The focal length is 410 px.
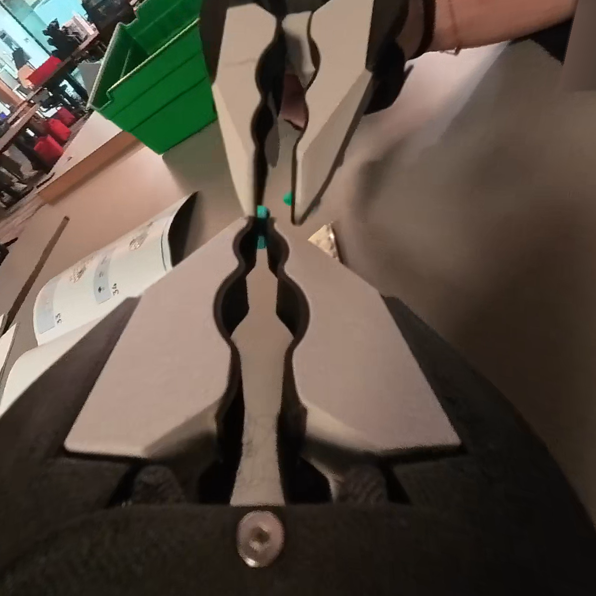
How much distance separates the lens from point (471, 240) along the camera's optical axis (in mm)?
189

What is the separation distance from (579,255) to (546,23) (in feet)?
0.522

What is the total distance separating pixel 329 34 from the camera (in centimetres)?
15.7

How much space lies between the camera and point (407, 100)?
27.9cm

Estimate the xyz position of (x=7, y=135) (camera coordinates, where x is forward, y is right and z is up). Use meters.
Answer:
(2.589, -2.052, 1.153)

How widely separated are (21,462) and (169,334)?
0.108 ft

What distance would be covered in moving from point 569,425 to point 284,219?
0.193 metres

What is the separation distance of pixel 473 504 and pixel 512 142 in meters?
0.199

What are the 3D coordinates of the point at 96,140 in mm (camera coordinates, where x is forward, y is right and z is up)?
(684, -370, 291)

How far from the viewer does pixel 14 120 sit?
4.106 metres

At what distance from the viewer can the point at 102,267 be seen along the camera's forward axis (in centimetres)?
34.0

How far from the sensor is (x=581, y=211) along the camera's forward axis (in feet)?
0.557

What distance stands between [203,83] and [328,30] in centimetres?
31.6

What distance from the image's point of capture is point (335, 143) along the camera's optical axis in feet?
0.500

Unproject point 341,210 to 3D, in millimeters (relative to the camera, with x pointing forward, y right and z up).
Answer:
(248, 25, 55)

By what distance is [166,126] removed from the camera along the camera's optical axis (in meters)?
0.461

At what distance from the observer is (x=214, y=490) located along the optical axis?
0.184 metres
